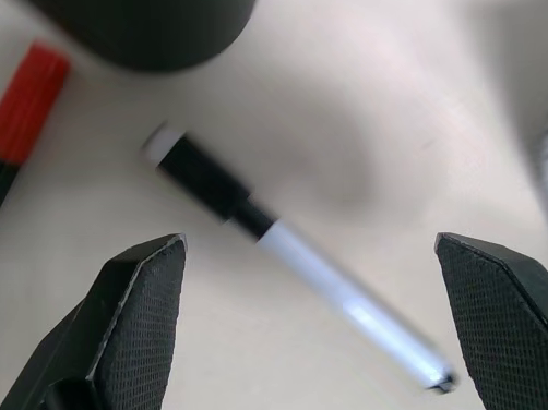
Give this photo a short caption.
Marker between gripper fingers

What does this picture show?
It shows a blurry close view of a pale surface with a white and black marker lying on it and a gripper's two dark fingers at the lower edges.

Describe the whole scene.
A white marker with a black cap lies diagonally on a pale surface, with the gripper's dark, textured fingers on either side. At the left edge is part of a red and black object, and a dark rounded object is cut off by the top edge. The picture is somewhat blurry, with soft shadows on the surface.

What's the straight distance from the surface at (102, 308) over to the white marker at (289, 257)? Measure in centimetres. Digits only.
6.9

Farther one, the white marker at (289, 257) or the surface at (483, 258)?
white marker at (289, 257)

